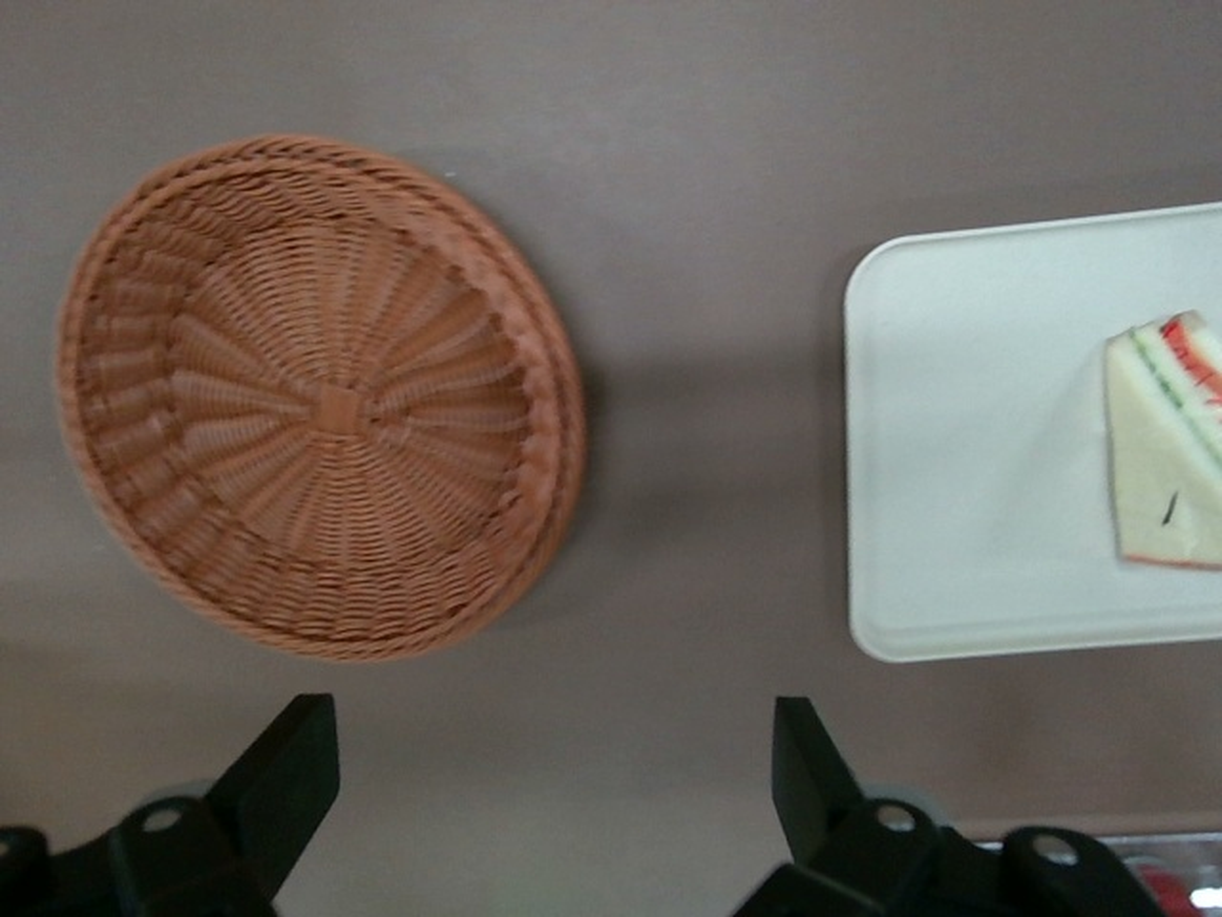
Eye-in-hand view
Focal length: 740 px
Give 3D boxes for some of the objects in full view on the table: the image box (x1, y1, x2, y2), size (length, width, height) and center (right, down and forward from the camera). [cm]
1. brown wicker basket: [57, 136, 584, 661]; [28.0, 28.0, 6.0]; [-15.8, -2.6, 42.8] cm

